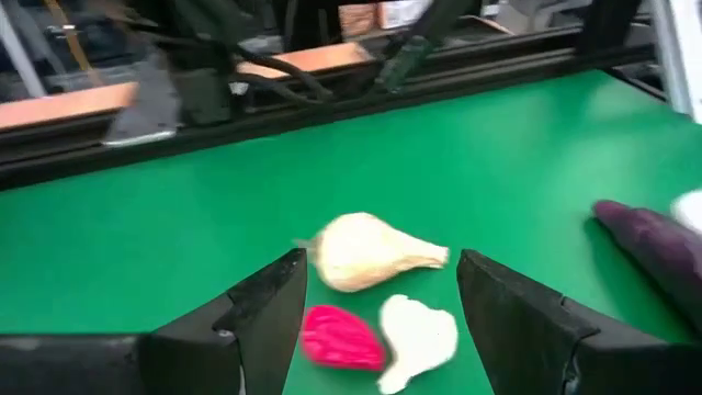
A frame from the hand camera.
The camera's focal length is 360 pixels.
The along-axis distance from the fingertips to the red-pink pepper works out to 30 mm.
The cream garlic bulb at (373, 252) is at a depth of 174 mm.
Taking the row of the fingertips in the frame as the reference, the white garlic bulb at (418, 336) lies below it.
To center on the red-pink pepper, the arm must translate left.
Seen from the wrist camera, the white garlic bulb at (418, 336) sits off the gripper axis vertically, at 52 mm down.
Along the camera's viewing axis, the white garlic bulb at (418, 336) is 153 mm out.
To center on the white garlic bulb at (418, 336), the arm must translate right.
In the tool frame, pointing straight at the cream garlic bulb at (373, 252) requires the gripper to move down.
